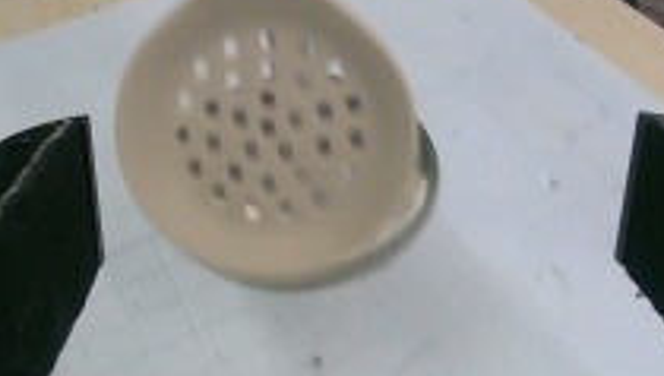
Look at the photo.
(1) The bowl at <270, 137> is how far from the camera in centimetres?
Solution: Approx. 24 centimetres.
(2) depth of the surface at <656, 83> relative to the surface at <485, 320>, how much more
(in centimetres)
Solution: Approx. 12 centimetres.
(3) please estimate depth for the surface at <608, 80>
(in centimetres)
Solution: Approx. 41 centimetres.
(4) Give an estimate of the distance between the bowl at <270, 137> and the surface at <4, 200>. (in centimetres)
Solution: Approx. 16 centimetres.
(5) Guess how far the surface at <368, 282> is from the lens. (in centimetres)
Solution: Approx. 33 centimetres.
